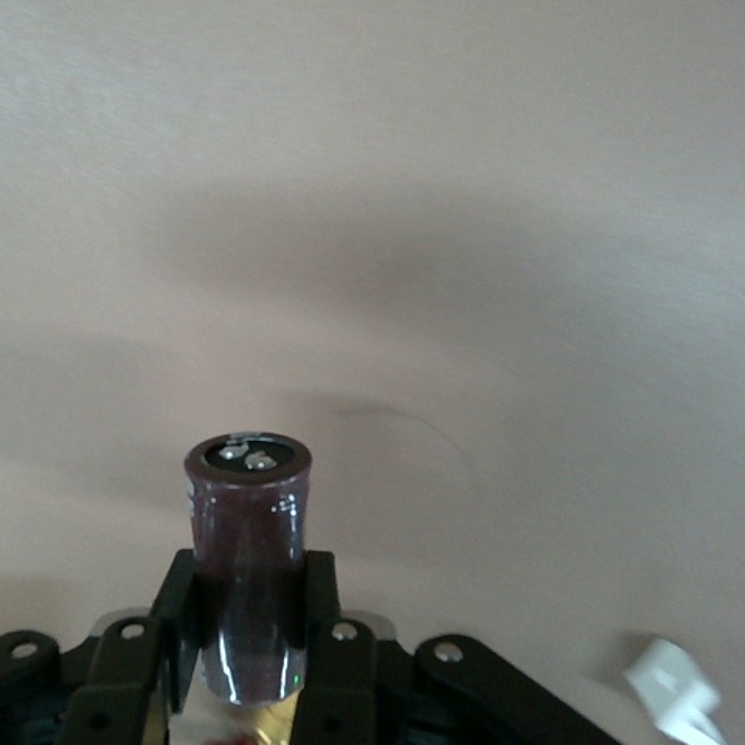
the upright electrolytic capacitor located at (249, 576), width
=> about 0.9in
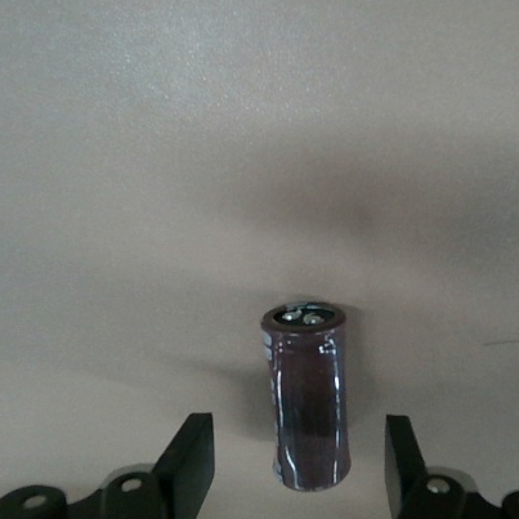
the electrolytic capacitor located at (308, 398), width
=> about 1.0in
